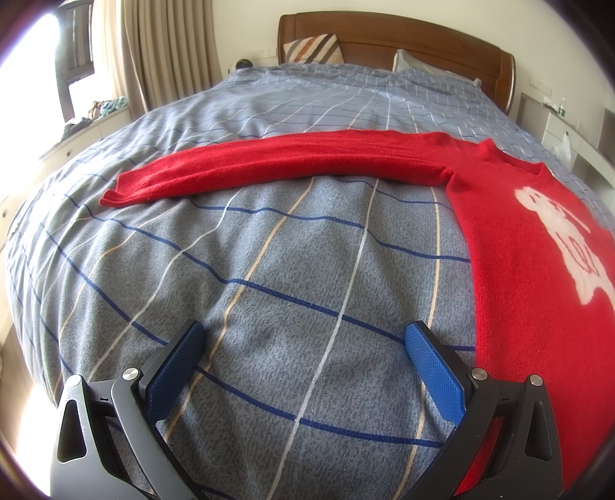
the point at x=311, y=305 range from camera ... 0.103 metres
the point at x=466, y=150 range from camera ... 0.251 metres
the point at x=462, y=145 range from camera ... 0.264 metres
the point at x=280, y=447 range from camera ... 0.065 metres
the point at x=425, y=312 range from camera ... 0.095 metres
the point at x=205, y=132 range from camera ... 0.283 metres
